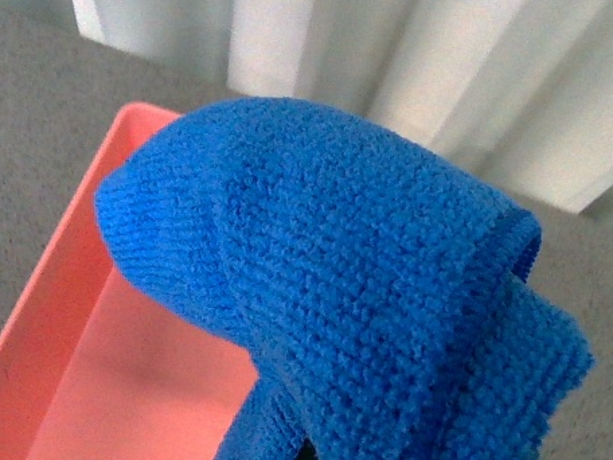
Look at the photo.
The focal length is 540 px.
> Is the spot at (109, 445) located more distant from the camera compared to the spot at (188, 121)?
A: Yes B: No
A
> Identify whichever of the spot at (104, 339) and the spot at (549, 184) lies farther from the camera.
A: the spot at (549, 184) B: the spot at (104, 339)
A
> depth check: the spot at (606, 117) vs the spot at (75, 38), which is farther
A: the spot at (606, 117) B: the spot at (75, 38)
B
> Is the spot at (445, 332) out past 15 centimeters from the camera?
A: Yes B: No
B
